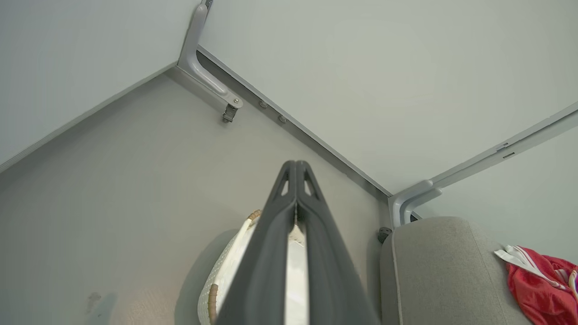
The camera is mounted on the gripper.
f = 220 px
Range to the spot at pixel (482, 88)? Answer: 0.597 m.
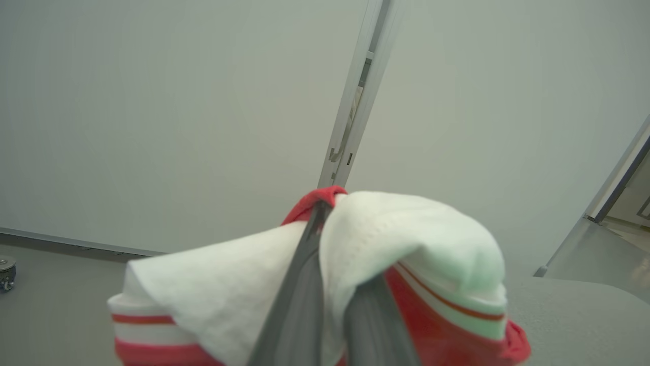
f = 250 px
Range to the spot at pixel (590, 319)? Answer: 0.505 m.
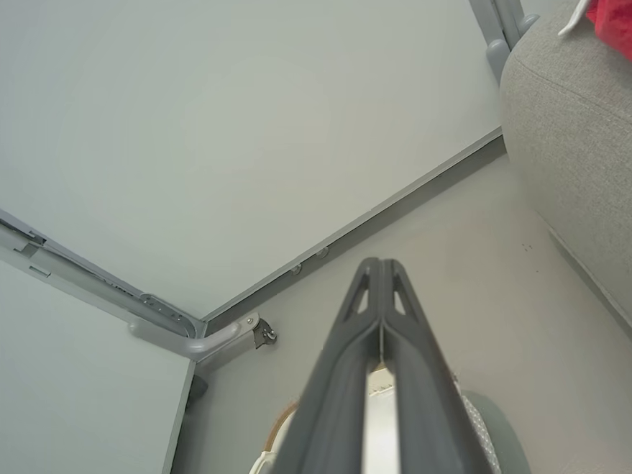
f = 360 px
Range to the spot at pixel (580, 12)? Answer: 0.272 m.
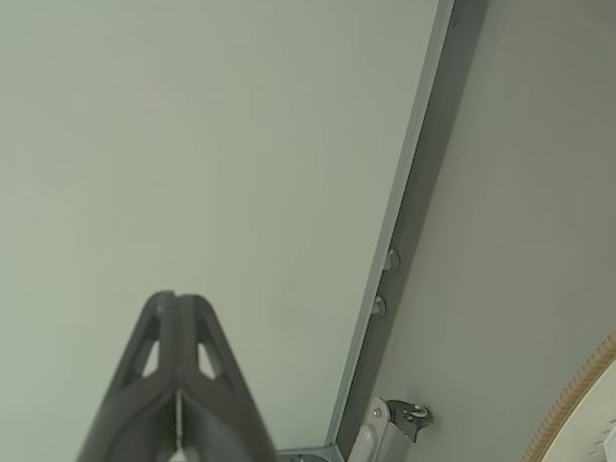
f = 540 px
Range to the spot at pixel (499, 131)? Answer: 0.753 m.
